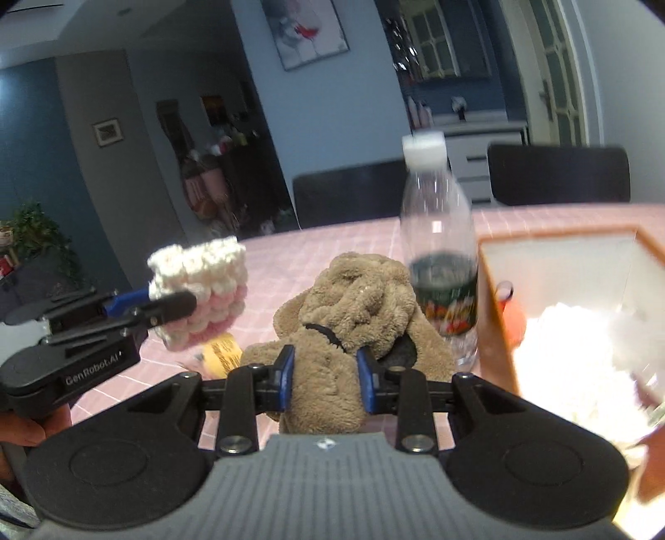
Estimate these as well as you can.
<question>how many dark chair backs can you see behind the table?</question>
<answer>two</answer>
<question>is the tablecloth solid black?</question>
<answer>No, it's pink with a checked pattern.</answer>
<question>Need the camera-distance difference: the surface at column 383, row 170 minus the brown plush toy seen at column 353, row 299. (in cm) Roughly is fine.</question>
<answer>57</answer>
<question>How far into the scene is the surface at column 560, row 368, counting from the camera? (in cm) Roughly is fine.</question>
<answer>24</answer>
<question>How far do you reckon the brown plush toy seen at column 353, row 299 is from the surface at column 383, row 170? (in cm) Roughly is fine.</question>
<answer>65</answer>
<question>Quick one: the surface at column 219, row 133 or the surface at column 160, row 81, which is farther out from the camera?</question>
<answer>surface at column 219, row 133</answer>
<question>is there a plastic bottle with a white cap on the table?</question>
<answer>yes, there is</answer>
